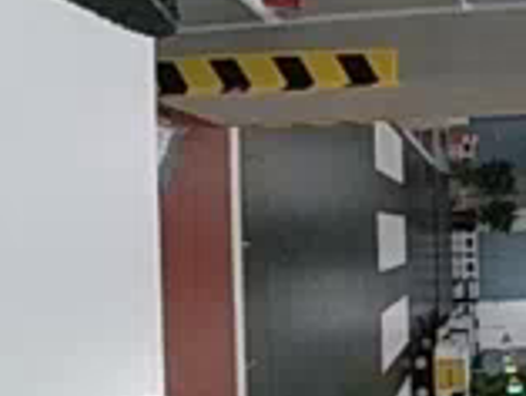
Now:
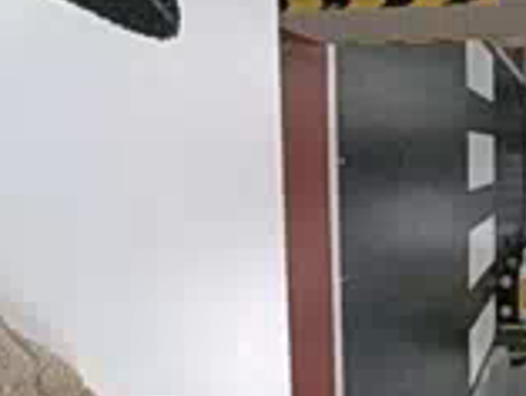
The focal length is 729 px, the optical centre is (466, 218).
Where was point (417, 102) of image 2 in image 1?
[324, 184]
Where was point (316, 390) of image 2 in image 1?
out of view
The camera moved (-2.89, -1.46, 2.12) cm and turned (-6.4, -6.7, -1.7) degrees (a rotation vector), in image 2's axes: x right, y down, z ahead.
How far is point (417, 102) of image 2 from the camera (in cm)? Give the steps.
Same point in image 1: (324, 184)
Lens distortion: small
Corrected for the turn = (324, 184) rotated by (6.4, 6.7, 1.7) degrees = (412, 100)
Parallax in x = 412 - 417 = -5 px, too small to triangulate
Estimated depth ≈ 468.2 cm
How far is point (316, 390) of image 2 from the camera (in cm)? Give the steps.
Same point in image 1: out of view, so can't triangulate
Estimated depth ≈ 292.3 cm
